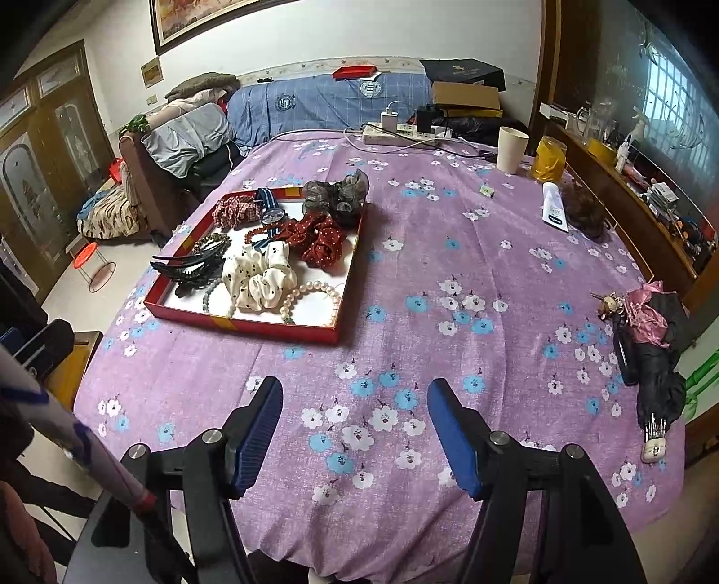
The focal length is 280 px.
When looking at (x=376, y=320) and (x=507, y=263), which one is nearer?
(x=376, y=320)

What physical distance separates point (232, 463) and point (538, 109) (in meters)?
1.913

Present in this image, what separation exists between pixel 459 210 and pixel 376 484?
0.419 m

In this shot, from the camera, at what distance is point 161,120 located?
1.107 metres

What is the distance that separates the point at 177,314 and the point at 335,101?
1.706 meters

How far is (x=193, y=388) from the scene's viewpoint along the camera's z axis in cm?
25.2

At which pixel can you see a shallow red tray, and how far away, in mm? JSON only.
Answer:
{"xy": [243, 325], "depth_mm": 283}

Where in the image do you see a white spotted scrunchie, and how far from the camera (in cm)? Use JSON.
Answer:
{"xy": [261, 274], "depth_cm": 31.9}

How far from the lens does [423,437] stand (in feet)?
0.723

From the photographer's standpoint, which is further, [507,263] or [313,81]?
[313,81]

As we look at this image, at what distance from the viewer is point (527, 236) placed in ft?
1.260

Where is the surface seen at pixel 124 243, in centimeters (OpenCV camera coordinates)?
(-212.0, -61.2, 183.3)

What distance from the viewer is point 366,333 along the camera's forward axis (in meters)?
0.290

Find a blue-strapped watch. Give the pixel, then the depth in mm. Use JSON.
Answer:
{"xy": [270, 216], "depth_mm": 400}

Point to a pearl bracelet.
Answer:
(315, 299)

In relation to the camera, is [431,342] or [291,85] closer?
[431,342]

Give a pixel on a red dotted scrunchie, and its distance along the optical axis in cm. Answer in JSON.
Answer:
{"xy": [321, 241], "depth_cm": 32.9}

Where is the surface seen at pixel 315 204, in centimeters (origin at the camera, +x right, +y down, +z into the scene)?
(-5.7, -15.2, 37.5)

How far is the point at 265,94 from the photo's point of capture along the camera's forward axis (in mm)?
1411

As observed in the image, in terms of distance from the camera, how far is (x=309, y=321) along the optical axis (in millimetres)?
300

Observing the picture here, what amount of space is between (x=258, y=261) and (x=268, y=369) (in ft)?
0.419

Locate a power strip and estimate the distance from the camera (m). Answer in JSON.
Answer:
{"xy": [403, 130], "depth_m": 0.605}

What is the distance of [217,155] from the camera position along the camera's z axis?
1.464 meters
